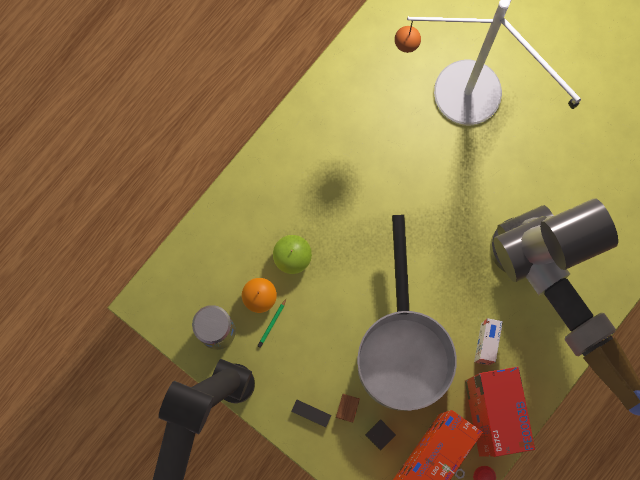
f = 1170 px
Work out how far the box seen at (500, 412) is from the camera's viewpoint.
6.2 feet
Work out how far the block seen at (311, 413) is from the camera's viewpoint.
6.8 feet
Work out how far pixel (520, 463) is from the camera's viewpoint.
9.3 feet
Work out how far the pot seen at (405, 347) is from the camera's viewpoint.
6.9 feet
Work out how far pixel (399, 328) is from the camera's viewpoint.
6.9 feet
